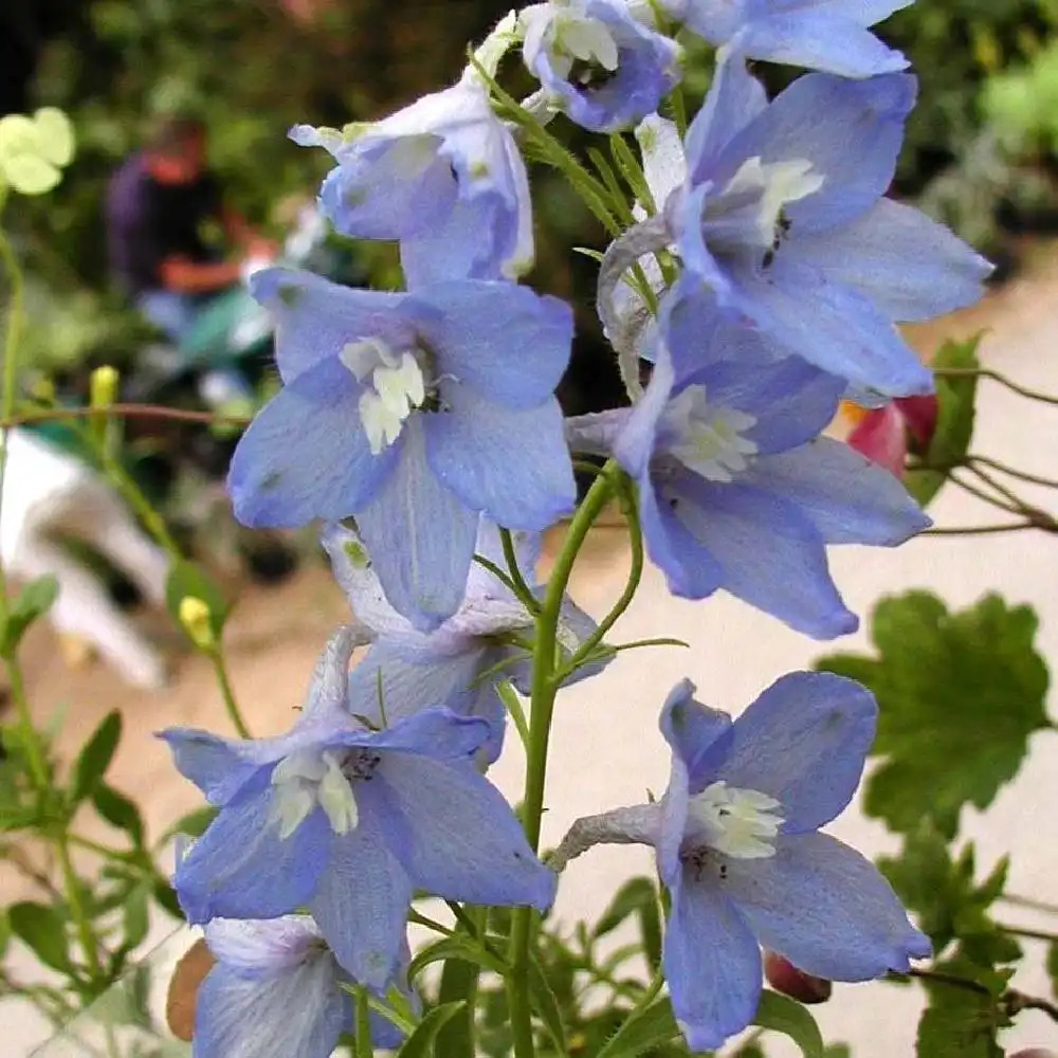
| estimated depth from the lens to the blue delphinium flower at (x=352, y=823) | 22.1 centimetres |
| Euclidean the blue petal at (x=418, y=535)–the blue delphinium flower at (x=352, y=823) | 3.1 centimetres |
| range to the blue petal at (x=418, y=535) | 22.0 centimetres |
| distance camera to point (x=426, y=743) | 21.1 centimetres |
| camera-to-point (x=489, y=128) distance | 21.3 centimetres |
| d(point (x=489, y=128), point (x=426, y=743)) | 6.2 centimetres |
